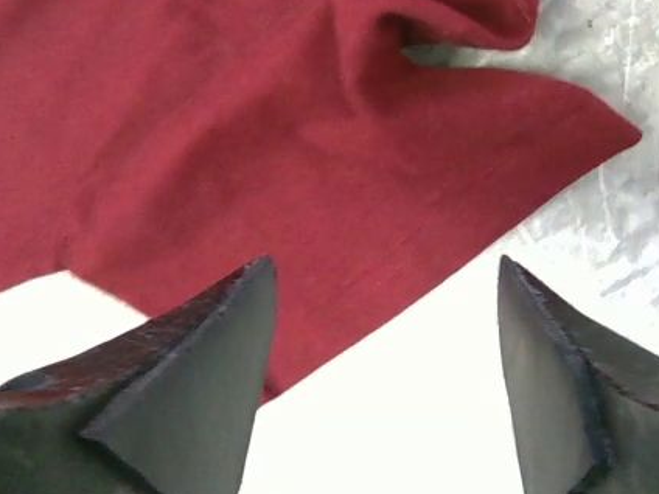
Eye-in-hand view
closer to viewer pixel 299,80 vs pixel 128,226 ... pixel 299,80
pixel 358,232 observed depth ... 9.0 inches
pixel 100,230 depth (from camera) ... 10.4 inches
